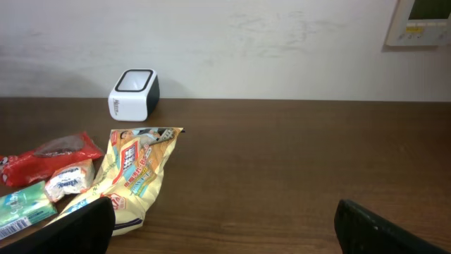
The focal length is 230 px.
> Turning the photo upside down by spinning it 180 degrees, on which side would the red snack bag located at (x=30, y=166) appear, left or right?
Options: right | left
right
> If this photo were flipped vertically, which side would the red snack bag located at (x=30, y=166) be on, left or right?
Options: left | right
left
